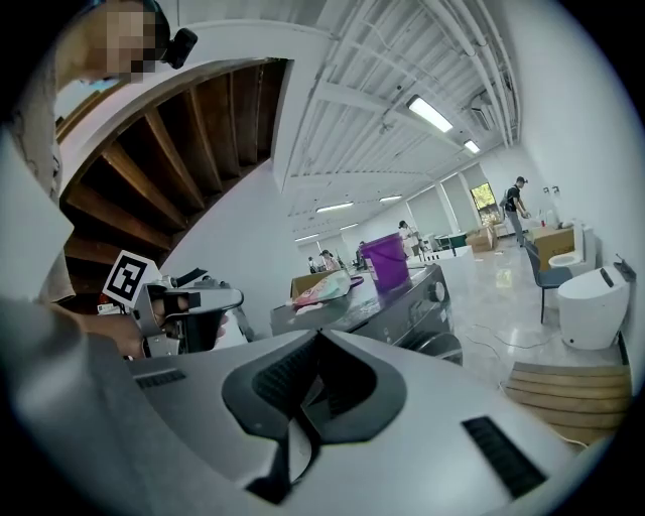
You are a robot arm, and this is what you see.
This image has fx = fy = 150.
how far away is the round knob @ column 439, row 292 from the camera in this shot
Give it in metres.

0.408 metres

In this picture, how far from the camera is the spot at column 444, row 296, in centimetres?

43.7 centimetres

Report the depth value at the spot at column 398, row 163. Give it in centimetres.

304.4 centimetres

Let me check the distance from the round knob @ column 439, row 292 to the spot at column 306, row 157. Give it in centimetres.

245.5 centimetres

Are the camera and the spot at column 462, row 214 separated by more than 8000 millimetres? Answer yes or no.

No

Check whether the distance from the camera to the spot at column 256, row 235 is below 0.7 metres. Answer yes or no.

No

